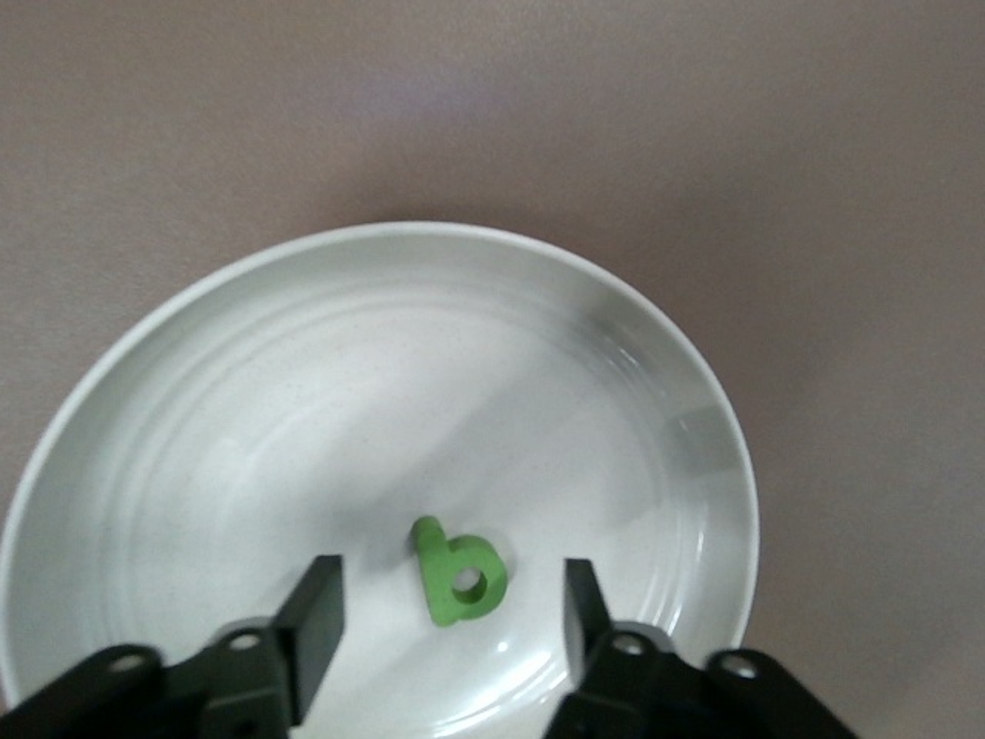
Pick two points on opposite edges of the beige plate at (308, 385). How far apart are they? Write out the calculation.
Actual span ≈ 18.4 cm
Edges: (20, 481), (753, 481)
Span in pixels = 753 - 20 = 733 px
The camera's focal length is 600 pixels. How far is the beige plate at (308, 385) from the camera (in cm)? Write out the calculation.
Depth = focal length · actual span / span in pixels = 600 · 18.4 / 733 = 15.1 cm
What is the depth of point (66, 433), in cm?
13.2
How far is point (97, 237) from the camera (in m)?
0.147
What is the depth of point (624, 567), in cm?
19.1
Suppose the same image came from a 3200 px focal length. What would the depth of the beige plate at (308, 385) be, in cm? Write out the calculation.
Depth = focal length · actual span / span in pixels = 3200 · 18.4 / 733 = 80.3 cm
